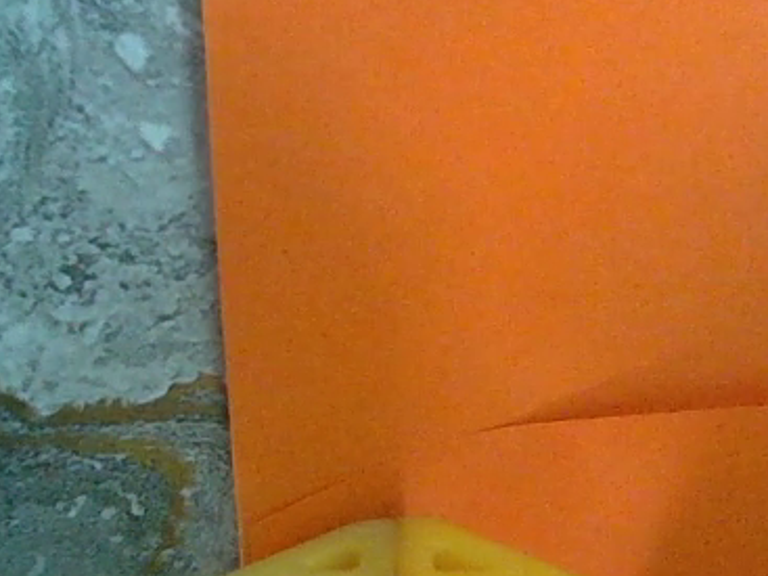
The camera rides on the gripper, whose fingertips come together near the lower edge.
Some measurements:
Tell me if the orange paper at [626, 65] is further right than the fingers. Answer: yes
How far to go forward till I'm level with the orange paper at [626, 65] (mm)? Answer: roughly 12mm
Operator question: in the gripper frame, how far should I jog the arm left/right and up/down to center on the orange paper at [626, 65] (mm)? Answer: right by 23mm / up by 54mm
